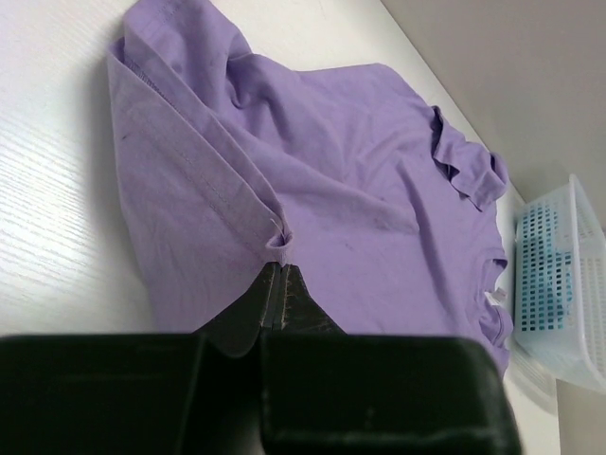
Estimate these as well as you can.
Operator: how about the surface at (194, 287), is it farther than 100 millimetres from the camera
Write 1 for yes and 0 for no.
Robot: 1
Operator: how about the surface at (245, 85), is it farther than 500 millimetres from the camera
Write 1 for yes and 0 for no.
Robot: 0
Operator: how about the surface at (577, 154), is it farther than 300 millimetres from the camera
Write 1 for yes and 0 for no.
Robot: 1
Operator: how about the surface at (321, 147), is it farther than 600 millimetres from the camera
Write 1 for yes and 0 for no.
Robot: 0
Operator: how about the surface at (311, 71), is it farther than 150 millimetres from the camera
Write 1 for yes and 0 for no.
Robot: 1
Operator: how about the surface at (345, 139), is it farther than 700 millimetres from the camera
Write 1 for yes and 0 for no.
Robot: 0
